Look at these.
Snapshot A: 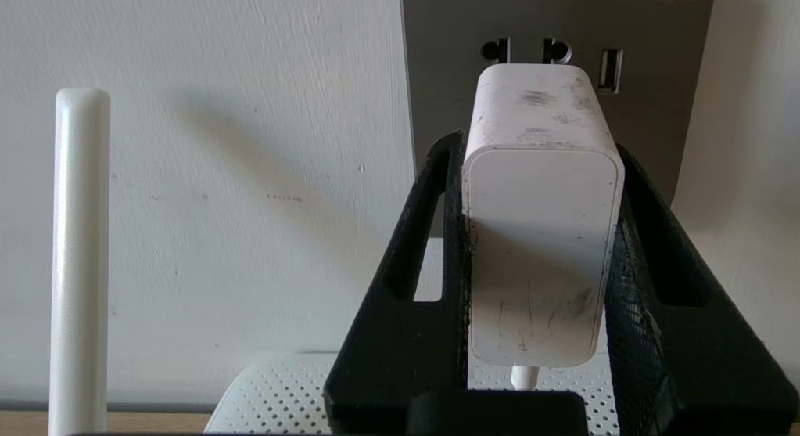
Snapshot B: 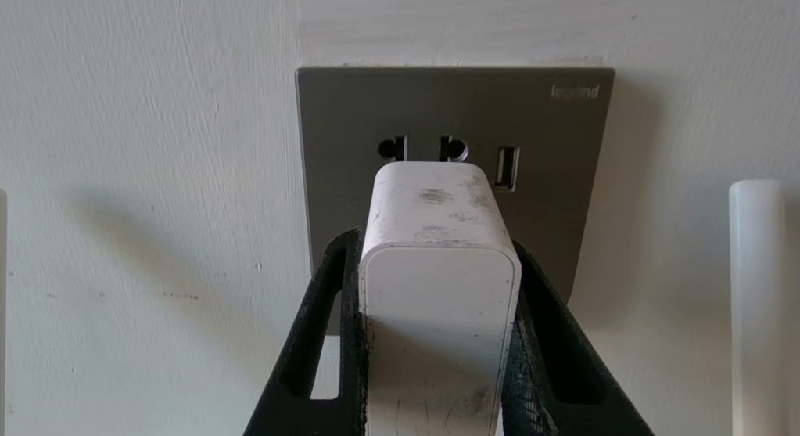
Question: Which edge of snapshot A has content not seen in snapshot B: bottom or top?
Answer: Bottom.

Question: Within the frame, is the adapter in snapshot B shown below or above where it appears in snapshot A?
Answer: Below.

